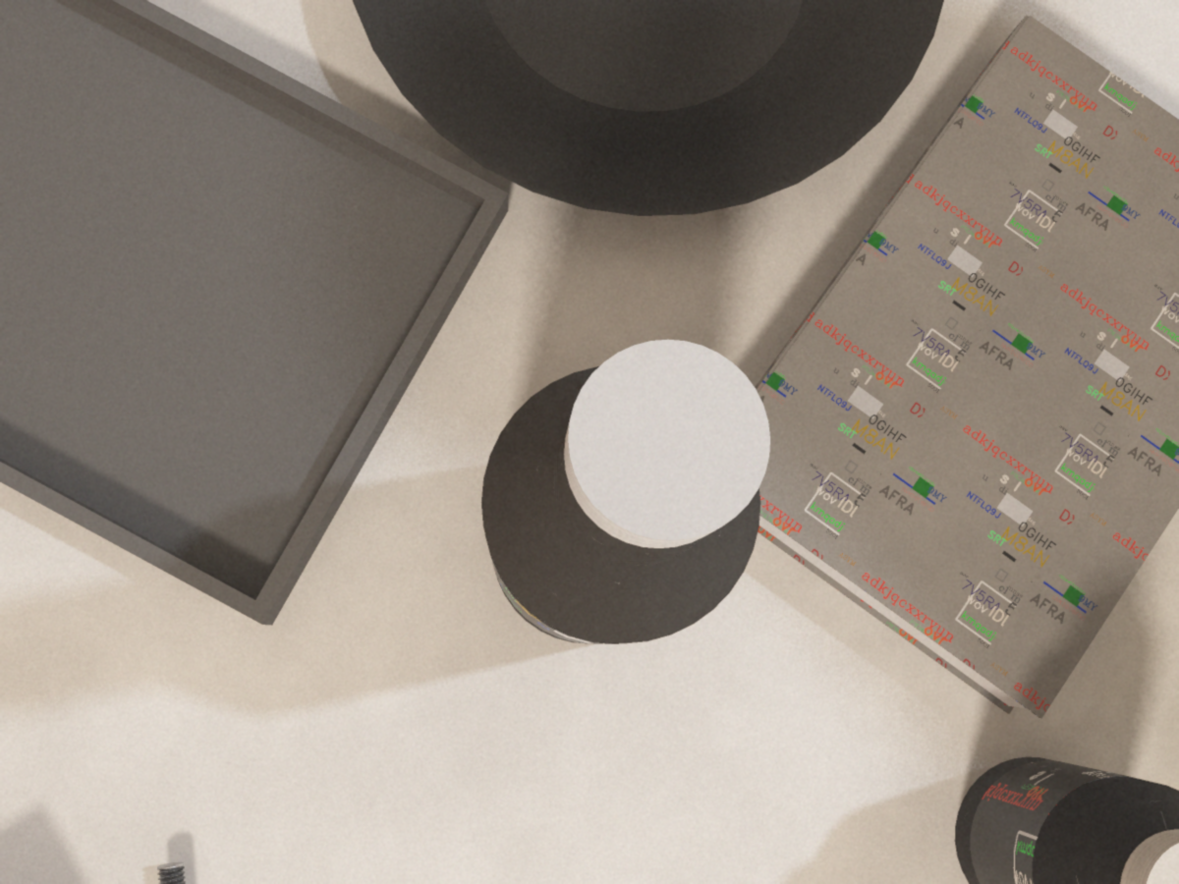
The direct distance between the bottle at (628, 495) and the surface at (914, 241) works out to 9.8 in.
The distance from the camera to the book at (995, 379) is 16.5 in.
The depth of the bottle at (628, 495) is 8.0 in.
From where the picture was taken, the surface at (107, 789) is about 16.4 in away.
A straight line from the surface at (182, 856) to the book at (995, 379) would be 11.1 in long.
